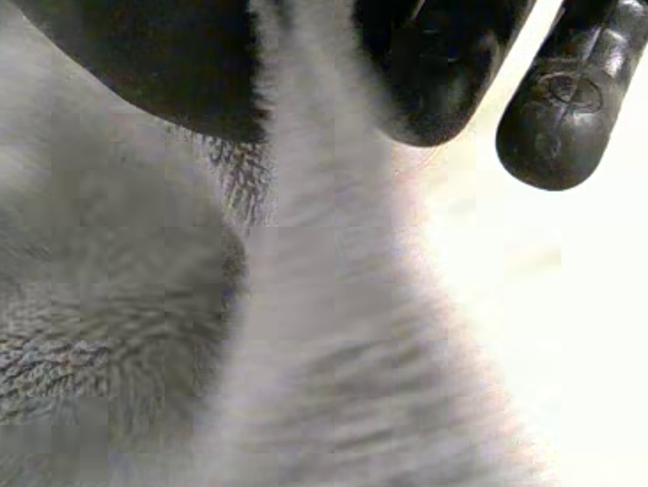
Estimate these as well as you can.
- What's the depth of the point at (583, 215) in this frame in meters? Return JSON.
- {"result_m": 0.538}
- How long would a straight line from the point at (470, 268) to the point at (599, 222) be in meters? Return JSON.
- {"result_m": 0.105}
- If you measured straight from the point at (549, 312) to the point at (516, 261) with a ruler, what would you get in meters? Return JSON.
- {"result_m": 0.046}
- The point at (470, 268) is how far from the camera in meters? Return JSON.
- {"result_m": 0.555}
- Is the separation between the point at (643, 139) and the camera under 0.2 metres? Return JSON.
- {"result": false}
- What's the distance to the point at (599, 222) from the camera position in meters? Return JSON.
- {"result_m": 0.534}
